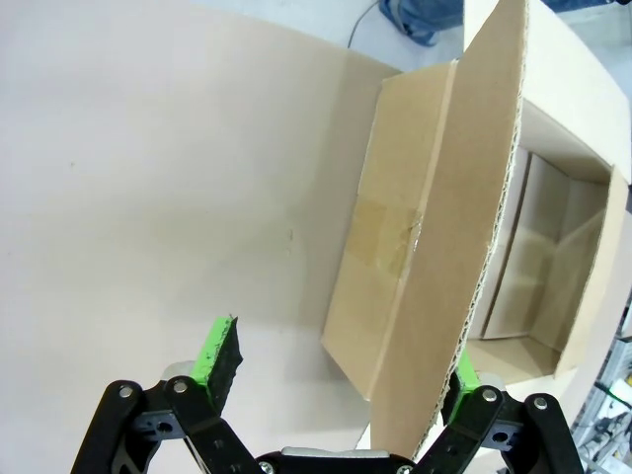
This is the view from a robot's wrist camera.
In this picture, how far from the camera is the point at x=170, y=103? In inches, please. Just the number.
9.7
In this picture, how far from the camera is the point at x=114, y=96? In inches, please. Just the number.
9.0
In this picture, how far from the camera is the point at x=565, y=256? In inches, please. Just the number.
16.8
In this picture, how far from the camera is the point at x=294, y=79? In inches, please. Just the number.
10.8
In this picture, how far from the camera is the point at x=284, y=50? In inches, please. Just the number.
10.5
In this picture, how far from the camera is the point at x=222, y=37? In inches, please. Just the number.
9.7
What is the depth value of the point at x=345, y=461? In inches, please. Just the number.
3.0
